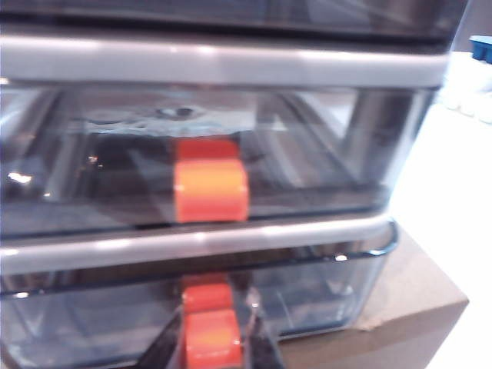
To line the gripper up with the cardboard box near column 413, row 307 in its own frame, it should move 8.2cm right and 4.7cm down.
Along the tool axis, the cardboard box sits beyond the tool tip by 4.9cm.
